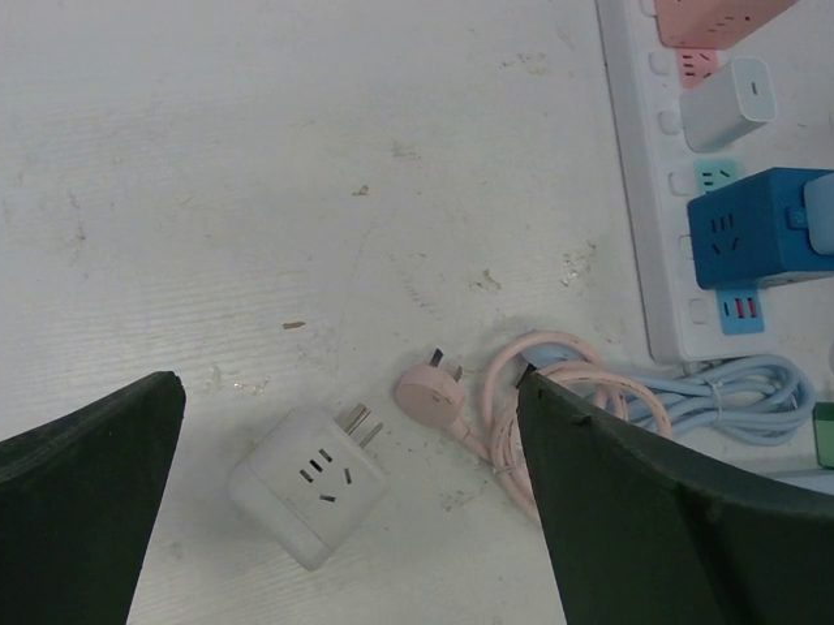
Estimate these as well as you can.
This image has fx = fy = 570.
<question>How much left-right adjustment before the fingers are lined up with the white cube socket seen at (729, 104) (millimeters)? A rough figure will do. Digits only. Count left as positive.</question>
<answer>-220</answer>
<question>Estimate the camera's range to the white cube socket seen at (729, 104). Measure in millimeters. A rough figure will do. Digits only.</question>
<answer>335</answer>
